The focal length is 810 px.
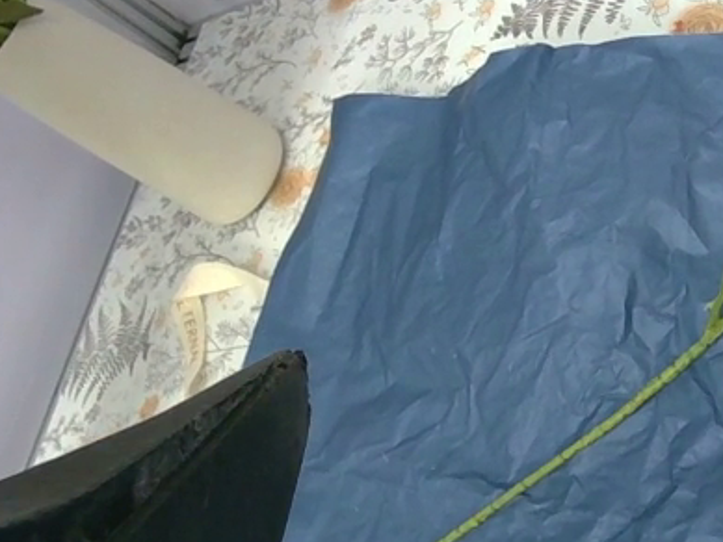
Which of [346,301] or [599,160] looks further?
[346,301]

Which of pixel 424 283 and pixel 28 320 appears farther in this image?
pixel 28 320

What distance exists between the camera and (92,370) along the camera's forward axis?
78.7 centimetres

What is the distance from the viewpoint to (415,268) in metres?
0.510

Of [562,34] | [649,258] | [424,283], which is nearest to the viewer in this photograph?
[649,258]

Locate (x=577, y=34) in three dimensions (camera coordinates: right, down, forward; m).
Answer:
(0.145, -0.161, 0.527)

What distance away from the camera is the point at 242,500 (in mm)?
120

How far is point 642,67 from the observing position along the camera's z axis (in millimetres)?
422

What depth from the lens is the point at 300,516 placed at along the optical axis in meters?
0.528

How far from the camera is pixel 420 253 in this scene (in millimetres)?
508

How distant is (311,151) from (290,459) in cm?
56.1

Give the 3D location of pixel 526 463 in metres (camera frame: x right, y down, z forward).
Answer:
(0.088, 0.103, 0.422)

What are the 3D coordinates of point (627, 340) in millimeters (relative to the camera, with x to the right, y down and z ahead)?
(136, 36, 396)

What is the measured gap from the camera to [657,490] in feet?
1.193

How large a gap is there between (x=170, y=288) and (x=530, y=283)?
16.00 inches

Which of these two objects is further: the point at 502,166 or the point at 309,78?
the point at 309,78

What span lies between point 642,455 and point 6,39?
47.0cm

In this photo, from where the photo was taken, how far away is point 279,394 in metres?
0.135

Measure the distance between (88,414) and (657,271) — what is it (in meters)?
0.541

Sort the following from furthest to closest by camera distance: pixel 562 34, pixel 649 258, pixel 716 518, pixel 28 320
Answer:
pixel 28 320 > pixel 562 34 > pixel 649 258 > pixel 716 518

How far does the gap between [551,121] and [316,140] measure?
0.282 metres

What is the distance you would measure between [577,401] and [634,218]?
0.101 meters

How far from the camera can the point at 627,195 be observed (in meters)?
0.407
